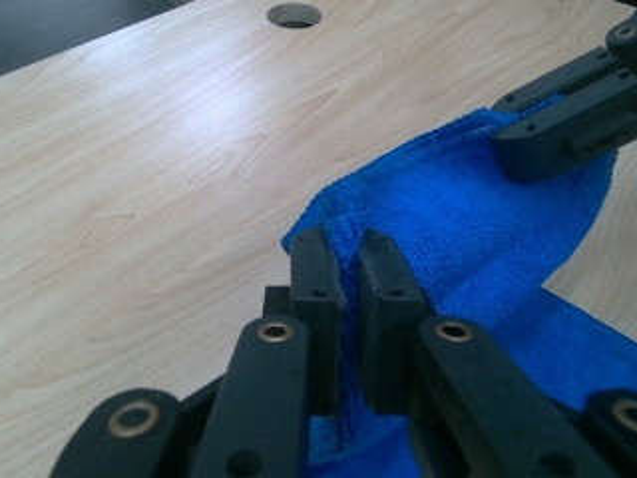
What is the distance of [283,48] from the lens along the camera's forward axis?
0.352 m

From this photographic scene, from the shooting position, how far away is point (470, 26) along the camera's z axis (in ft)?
1.281

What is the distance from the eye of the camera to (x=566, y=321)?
20.1 cm

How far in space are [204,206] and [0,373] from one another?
12.4 cm

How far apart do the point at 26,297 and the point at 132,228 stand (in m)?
0.060

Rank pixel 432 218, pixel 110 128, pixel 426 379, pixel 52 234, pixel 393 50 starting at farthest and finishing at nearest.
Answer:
pixel 393 50 > pixel 110 128 > pixel 52 234 > pixel 432 218 > pixel 426 379

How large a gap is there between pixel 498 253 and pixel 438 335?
79 millimetres

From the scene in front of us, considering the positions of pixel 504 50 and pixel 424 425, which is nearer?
pixel 424 425

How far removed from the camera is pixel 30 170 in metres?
0.252

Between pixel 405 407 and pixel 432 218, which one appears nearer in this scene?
pixel 405 407

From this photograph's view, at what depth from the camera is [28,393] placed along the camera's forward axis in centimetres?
17.4

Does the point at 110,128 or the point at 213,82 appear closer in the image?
the point at 110,128

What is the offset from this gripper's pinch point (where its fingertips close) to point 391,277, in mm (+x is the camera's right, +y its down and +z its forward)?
(10, 0, -31)

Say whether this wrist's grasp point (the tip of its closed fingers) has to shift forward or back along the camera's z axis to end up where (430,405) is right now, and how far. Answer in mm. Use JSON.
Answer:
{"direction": "back", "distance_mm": 44}

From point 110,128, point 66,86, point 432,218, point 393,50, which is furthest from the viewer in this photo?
point 393,50

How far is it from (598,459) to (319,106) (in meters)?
0.285

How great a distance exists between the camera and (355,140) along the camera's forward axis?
286 mm

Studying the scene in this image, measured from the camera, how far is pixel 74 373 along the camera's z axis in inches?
7.11

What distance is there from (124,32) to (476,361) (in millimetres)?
397

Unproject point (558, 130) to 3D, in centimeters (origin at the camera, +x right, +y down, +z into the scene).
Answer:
(6.5, -3.0, 12.1)

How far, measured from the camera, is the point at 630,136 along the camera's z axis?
0.129 m

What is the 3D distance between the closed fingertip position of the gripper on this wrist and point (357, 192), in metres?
0.023

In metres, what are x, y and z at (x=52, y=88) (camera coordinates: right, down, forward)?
(-0.194, -0.110, 0.303)

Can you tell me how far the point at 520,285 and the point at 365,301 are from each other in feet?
0.255

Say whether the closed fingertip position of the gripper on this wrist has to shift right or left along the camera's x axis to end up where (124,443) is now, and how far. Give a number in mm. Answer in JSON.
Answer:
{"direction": "left", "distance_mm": 27}

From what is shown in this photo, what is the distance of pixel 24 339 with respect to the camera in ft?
0.618

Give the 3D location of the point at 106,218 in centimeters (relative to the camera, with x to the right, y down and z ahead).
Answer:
(-11.8, -1.2, 23.3)
